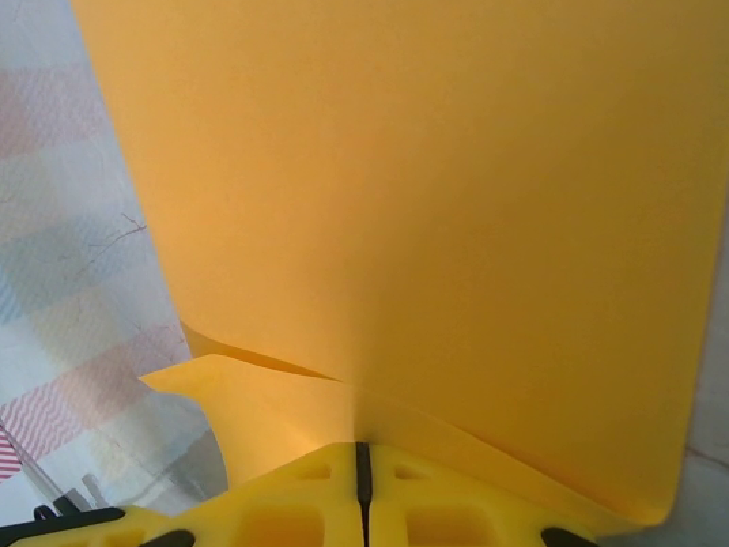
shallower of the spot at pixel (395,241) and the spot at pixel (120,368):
The spot at pixel (395,241).
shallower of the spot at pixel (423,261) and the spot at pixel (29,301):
The spot at pixel (423,261).
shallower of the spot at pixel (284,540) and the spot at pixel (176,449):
The spot at pixel (284,540).
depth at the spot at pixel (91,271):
15.4 centimetres.
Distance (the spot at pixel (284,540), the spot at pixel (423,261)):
4.2 centimetres.
